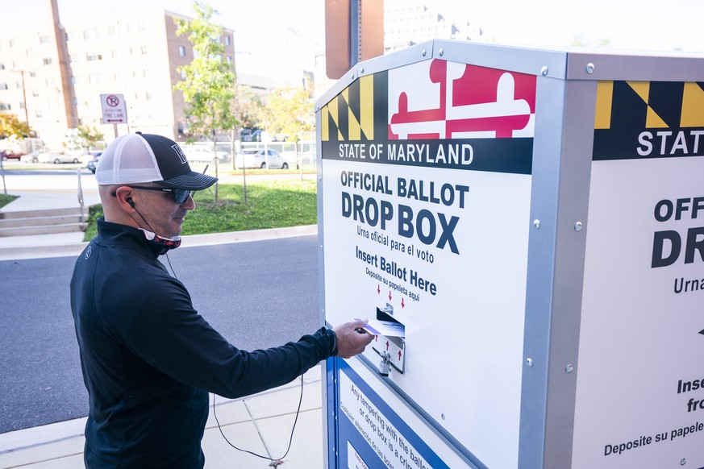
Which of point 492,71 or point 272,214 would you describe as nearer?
point 492,71

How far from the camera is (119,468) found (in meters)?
2.00

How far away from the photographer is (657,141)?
1.23 m

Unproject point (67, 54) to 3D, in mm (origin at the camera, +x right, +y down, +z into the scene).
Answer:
(-31975, -20245, 59219)

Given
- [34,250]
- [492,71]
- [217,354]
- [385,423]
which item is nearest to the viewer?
[492,71]

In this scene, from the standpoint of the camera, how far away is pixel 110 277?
1.82 metres

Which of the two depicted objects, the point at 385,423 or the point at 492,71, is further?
the point at 385,423

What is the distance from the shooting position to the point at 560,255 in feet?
3.84

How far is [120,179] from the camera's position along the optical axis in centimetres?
195

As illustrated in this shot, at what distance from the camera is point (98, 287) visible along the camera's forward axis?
1.84m

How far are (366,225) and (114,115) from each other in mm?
11062

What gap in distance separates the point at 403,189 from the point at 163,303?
2.96ft

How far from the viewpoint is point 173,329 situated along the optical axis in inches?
69.7

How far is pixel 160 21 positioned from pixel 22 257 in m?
48.7

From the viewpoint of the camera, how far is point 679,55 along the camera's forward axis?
4.12 ft

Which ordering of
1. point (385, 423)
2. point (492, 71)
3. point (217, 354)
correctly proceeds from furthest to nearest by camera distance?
point (385, 423)
point (217, 354)
point (492, 71)

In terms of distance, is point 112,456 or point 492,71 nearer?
point 492,71

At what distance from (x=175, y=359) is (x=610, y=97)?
1.51 meters

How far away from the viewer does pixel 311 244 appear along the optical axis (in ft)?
35.2

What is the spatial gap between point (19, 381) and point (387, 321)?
4.52 metres

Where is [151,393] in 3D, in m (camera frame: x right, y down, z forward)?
(-0.75, 0.59, 1.96)

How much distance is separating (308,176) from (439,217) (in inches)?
910

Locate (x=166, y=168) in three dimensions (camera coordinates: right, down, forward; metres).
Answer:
(-0.71, -0.25, 2.01)
